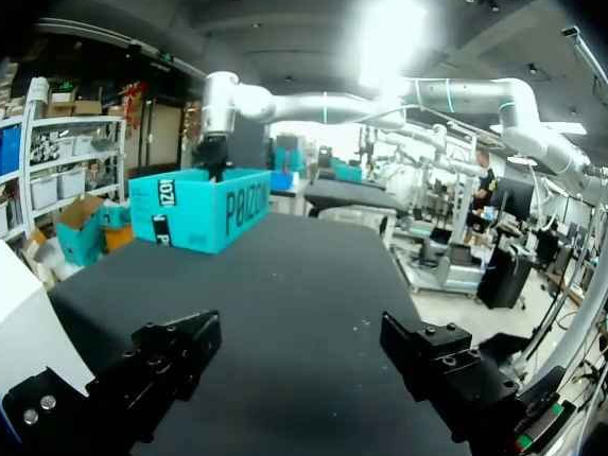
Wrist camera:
**Question:** From where this photo was taken, how far away is the spot at pixel <256, 83>? No need to be exact.
**Answer:** approx. 4.9m

**Question:** In terms of depth, which comes first from the camera: the spot at pixel <292, 426> or the spot at pixel <181, 312>?
**Answer:** the spot at pixel <292, 426>

**Question:** how far is it the spot at pixel <292, 426> to the spot at pixel <181, 312>
No need to be exact.
**Answer:** approx. 0.2m

**Question:** Is the spot at pixel <400, 226> less than 6m from the camera?
**Answer:** yes

**Question:** Measure the straight-line distance from the spot at pixel <400, 226> to the spot at pixel <256, 83>. No need to be exact.
**Answer:** approx. 5.0m

**Question:** What's nearer the camera in this picture, the spot at pixel <447, 307> or the spot at pixel <320, 315>?
**Answer:** the spot at pixel <320, 315>

**Question:** From this vantage point, how far off is the spot at pixel <174, 139>? No need to be exact.
**Answer:** approx. 3.2m

